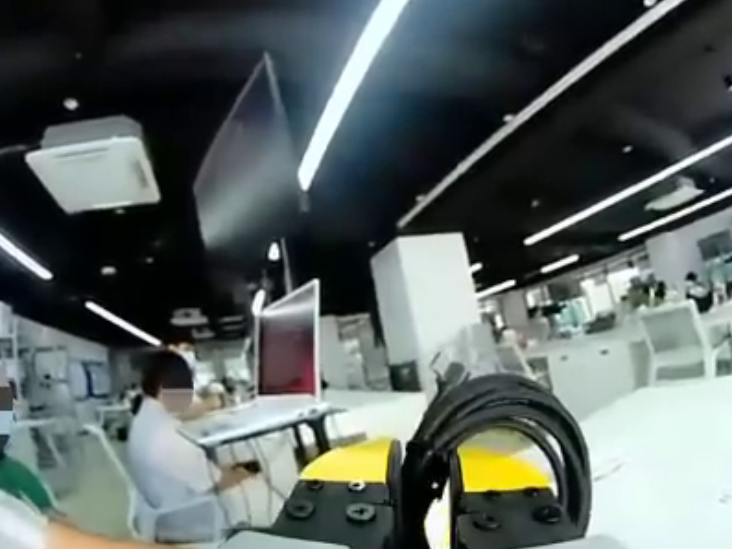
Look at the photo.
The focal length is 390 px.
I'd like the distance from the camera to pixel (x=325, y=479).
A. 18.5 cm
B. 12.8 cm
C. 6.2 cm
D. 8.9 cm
D.

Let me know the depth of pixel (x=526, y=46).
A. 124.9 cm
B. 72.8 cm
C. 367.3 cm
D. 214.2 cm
D.

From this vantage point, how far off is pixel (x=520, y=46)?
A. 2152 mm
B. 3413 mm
A.

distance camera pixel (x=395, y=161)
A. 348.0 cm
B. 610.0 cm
A.

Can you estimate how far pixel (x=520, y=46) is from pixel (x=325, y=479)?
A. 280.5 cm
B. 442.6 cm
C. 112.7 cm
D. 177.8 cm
A.

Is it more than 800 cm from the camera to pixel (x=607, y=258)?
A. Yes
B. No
B.

